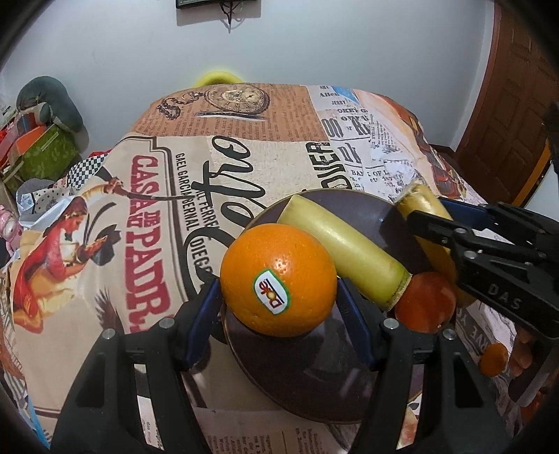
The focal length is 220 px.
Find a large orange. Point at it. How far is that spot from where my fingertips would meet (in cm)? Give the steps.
Where the fingertips would meet: pixel (279, 281), depth ≈ 13.1 cm
Large orange: pixel (277, 279), depth ≈ 9.2 cm
Ahead = object depth − fingertip depth = 9.2 − 13.1 = -3.9 cm
Right of the fingertips ≈ -0.1 cm
Down from the fingertips ≈ -1.1 cm
Straight-line distance = √(ahead² + right² + down²) = √((-3.9)² + (-0.1)² + (-1.1)²) = 4.1 cm
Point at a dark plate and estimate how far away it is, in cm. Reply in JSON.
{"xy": [314, 384], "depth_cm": 10.9}
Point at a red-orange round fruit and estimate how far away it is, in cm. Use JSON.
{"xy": [424, 302], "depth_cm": 11.3}
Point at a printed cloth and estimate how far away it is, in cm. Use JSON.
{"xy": [244, 147], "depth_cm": 29.8}
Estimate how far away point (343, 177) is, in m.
0.261
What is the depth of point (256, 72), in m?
0.927
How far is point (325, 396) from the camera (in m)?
0.103
